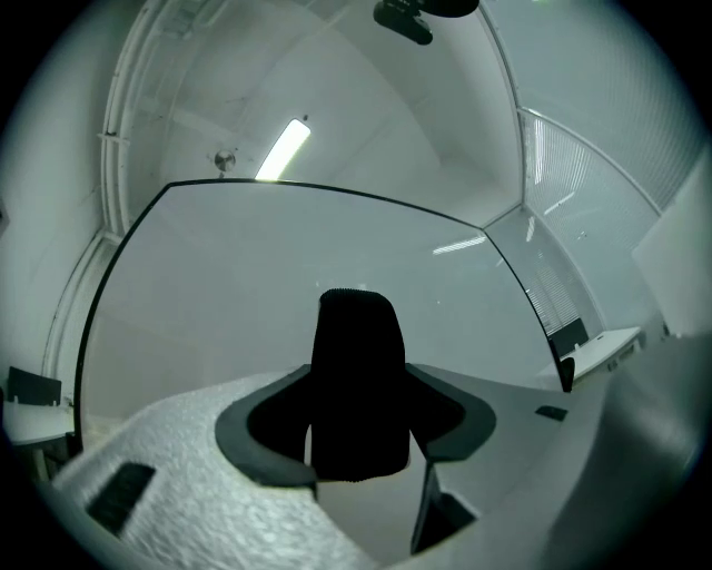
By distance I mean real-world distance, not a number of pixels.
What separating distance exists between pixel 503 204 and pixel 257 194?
96.60 inches

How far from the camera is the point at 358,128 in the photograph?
5.356ft

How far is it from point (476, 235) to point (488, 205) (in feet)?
5.758

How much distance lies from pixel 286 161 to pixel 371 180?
4.806ft

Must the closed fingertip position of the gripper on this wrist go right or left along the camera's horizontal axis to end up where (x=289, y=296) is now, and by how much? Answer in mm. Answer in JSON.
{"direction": "left", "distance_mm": 98}

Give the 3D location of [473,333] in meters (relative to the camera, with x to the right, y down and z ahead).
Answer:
(0.233, 0.098, 0.290)

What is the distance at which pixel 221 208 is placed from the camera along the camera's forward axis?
0.855 ft

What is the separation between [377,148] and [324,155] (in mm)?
723

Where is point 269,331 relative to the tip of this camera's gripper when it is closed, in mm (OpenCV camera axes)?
(-112, 3, 75)

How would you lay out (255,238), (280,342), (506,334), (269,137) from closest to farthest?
(280,342)
(255,238)
(506,334)
(269,137)

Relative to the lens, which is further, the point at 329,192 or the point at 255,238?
the point at 329,192

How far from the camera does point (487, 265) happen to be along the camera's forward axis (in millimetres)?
482

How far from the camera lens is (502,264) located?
54.4cm

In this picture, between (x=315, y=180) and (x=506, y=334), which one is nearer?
(x=506, y=334)

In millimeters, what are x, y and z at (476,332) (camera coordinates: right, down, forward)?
(246, 98, 294)

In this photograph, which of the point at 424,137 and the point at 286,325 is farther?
the point at 424,137

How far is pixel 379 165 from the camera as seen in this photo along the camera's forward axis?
6.919ft

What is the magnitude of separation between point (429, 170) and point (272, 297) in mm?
3035

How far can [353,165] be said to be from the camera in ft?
6.716

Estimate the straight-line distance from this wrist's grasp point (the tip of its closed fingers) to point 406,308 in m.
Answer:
0.176

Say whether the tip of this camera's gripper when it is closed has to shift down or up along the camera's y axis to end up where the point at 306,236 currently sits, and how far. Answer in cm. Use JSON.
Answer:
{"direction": "up", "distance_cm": 13.9}

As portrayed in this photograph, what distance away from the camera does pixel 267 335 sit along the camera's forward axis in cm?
18.1

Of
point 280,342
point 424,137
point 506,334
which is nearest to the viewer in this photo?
point 280,342

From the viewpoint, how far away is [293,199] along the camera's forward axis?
337mm

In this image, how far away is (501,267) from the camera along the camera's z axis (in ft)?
1.709

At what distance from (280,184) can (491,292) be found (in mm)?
626

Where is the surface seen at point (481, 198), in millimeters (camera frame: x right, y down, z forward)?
(1611, -1111, 1741)
